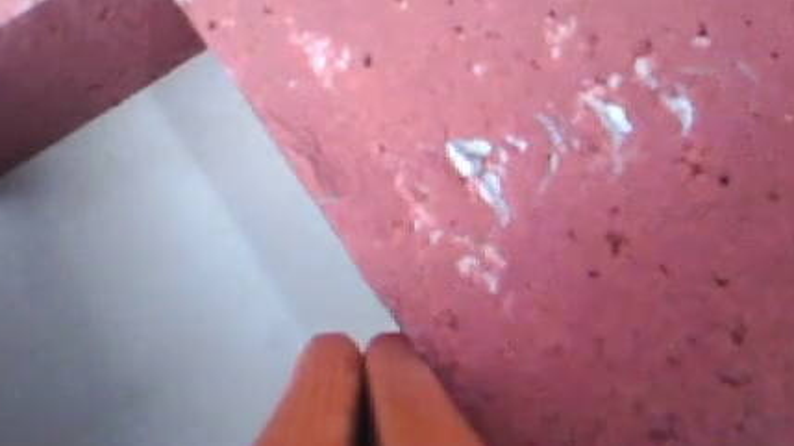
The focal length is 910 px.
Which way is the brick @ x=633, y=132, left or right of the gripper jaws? right
